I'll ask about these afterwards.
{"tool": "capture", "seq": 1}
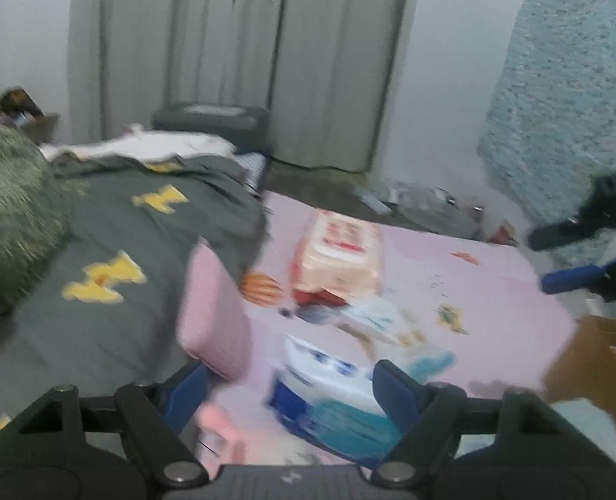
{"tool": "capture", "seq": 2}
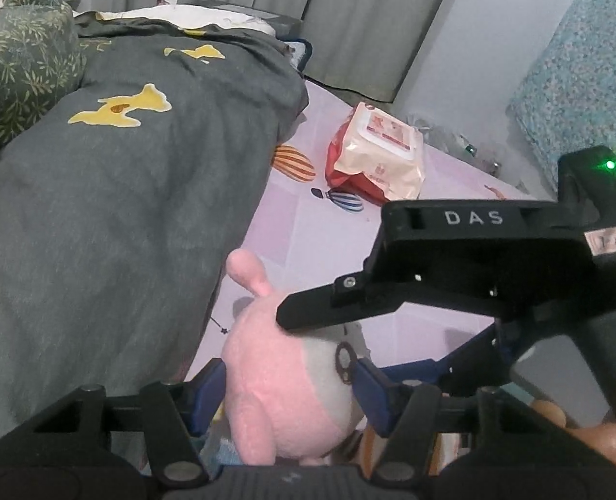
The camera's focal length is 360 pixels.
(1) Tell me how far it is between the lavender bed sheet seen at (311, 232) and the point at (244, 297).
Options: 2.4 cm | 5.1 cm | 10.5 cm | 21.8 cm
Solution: 10.5 cm
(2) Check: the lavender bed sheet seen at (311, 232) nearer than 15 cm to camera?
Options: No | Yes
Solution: No
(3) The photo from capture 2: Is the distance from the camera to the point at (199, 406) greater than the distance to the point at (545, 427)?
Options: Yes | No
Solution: Yes
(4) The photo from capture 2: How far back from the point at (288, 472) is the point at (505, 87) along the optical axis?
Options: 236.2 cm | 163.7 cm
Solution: 163.7 cm
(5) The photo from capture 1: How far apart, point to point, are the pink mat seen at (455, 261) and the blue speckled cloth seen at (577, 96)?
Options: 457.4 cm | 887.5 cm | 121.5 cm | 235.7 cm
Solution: 121.5 cm
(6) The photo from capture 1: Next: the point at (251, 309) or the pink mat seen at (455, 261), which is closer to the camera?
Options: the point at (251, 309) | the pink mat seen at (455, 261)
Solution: the point at (251, 309)
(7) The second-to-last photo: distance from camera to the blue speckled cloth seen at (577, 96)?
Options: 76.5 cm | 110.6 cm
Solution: 110.6 cm
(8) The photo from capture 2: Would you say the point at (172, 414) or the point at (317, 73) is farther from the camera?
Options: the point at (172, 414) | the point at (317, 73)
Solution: the point at (317, 73)
